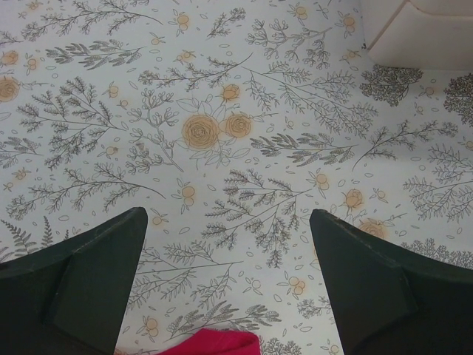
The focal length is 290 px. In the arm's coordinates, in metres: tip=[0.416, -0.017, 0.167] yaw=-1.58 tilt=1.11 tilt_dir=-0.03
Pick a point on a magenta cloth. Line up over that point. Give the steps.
Magenta cloth: at (208, 342)
Going straight down, the gripper lands at: (225, 231)
Gap right in the picture ≈ -0.015 m
Gap up in the picture ≈ -0.099 m
Picture right, in the arm's axes = (cos(yaw), sin(yaw)) = (cos(-1.58), sin(-1.58)) = (-0.009, -1.000)
Picture up, in the arm's axes = (-sin(yaw), cos(yaw)) = (1.000, -0.009)
Move = gap right * picture right + gap up * picture up = -0.015 * (-0.009, -1.000) + (-0.099) * (1.000, -0.009) = (-0.099, 0.016) m
Target = tip + move = (0.416, -0.017) + (-0.099, 0.016) = (0.317, -0.001) m
Distance to move = sqrt((-0.099)^2 + 0.016^2) = 0.100 m
Lined up already (within 0.02 m)? 0.100 >= 0.02, so no
